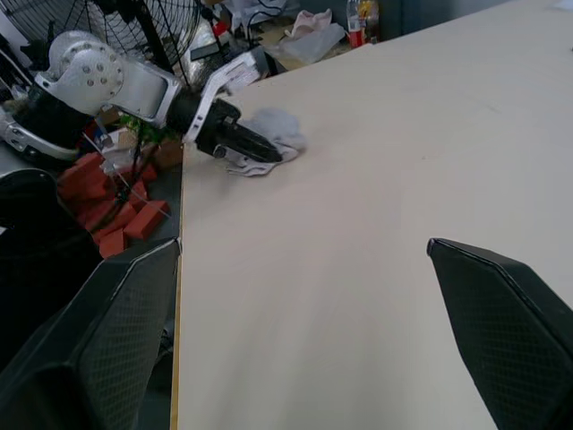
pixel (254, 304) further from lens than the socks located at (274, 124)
no
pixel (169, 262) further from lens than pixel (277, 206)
no
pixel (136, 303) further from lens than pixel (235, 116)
no
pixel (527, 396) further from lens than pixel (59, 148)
no
